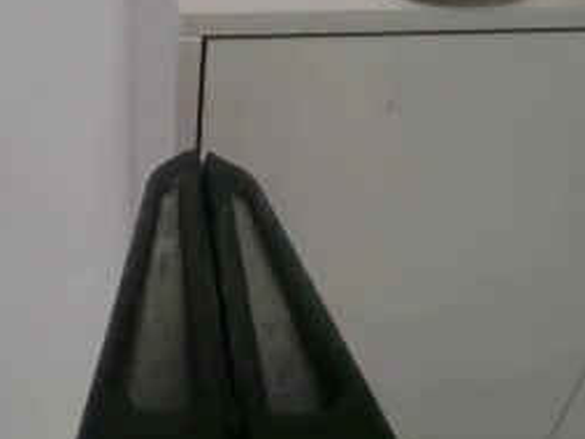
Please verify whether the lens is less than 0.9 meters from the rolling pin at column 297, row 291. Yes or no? can't see any rolling pin
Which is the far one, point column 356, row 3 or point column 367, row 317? point column 367, row 317
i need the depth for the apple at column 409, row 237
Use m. no apple in view
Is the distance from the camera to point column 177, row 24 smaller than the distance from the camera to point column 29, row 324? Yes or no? yes
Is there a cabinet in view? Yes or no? yes
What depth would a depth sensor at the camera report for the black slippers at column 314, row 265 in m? not visible
